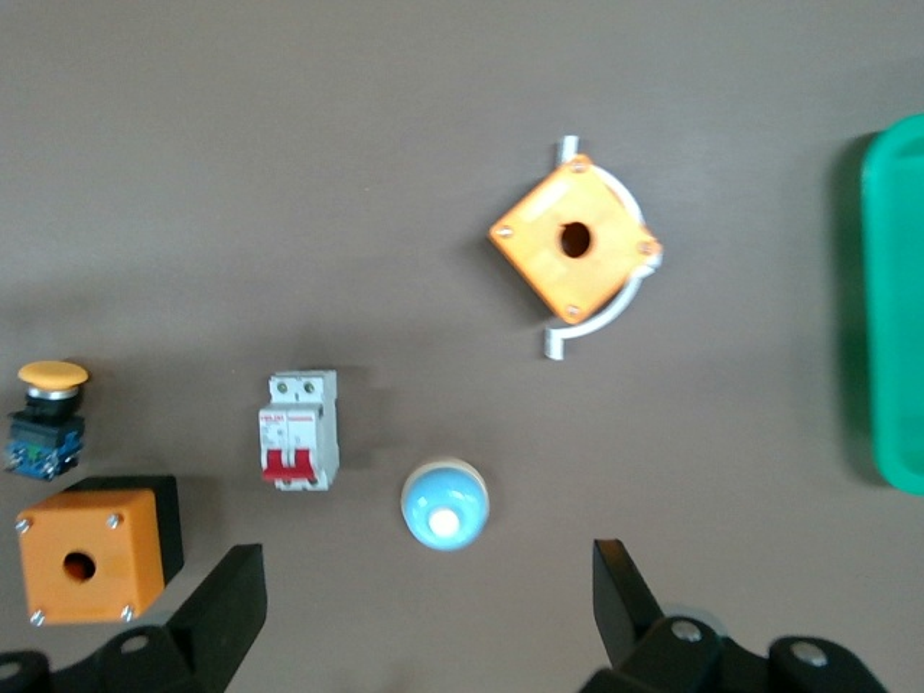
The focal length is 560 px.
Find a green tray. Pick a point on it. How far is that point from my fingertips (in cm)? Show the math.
Where the fingertips would meet: at (428, 552), depth ≈ 16.4 cm
Green tray: at (892, 166), depth ≈ 39.0 cm
Ahead = object depth − fingertip depth = 39.0 − 16.4 = 22.6 cm
Right of the fingertips ≈ 31.2 cm
Down from the fingertips ≈ -18.8 cm
Straight-line distance = √(ahead² + right² + down²) = √(22.6² + 31.2² + (-18.8)²) = 42.9 cm
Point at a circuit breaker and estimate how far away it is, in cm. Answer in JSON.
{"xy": [299, 451], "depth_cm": 34.7}
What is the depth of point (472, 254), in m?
0.40
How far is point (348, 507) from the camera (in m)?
0.42
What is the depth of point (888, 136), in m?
0.36
